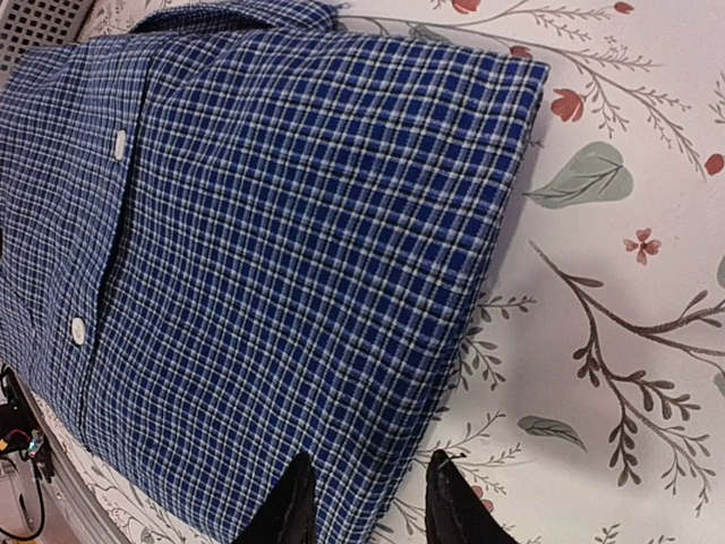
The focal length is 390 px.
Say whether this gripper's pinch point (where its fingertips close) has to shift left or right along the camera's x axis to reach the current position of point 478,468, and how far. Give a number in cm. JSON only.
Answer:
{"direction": "right", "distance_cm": 3.8}

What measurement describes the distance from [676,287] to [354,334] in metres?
0.103

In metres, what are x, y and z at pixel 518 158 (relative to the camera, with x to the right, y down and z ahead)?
(0.045, -0.032, 0.103)

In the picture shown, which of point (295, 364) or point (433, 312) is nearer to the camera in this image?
point (433, 312)

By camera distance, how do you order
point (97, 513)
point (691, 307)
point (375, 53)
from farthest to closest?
1. point (97, 513)
2. point (375, 53)
3. point (691, 307)

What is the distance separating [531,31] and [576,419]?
129 millimetres

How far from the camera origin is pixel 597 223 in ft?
0.330

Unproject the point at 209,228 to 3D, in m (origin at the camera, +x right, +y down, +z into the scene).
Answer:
(-0.062, -0.017, 0.145)

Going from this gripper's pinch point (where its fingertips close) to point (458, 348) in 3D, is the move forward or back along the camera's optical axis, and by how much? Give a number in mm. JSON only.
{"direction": "forward", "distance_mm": 25}

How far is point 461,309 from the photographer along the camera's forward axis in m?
0.111

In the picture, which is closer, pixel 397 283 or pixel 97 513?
pixel 397 283

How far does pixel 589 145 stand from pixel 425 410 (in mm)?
99

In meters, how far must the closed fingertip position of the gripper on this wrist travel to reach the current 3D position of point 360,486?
0.036

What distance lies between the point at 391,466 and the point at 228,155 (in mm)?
128

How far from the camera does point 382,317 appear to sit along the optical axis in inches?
4.69

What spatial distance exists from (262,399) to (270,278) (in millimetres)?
47

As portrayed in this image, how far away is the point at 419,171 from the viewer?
114 millimetres

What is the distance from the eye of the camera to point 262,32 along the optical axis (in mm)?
134

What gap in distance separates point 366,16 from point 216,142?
80 mm

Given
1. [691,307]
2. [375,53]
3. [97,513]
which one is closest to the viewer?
[691,307]

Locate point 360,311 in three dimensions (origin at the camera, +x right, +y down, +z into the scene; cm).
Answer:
(-0.1, 1.3, 12.2)

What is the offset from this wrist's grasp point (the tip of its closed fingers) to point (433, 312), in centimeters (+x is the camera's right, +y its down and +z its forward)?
(1.9, -4.0, 1.9)

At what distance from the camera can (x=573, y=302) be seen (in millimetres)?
104

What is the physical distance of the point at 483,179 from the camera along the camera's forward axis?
0.107 m

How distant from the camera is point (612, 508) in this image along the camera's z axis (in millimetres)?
94

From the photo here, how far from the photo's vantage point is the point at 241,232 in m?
0.139

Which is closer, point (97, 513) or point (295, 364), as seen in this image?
point (295, 364)
